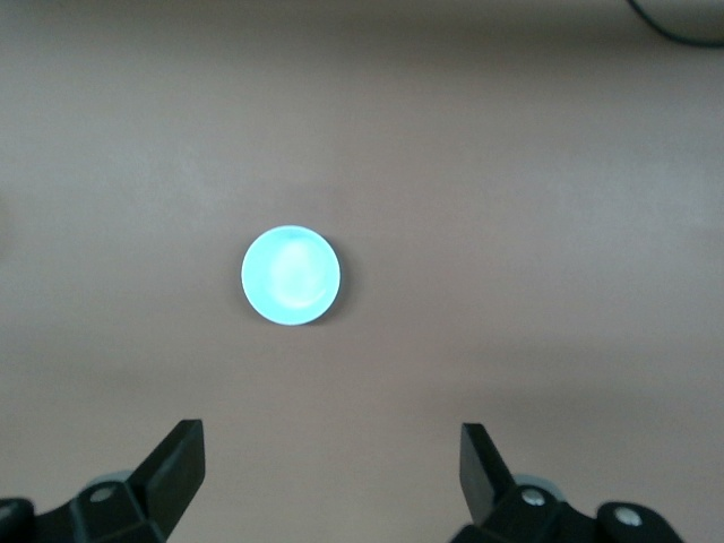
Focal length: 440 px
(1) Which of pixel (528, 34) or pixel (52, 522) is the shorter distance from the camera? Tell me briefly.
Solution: For pixel (528, 34) versus pixel (52, 522), closer to the camera is pixel (52, 522).
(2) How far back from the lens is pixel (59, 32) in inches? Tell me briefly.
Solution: Measured from the camera, pixel (59, 32) is 22.2 in away.
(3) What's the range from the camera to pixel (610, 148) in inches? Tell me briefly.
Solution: Pixel (610, 148) sits 22.2 in from the camera.
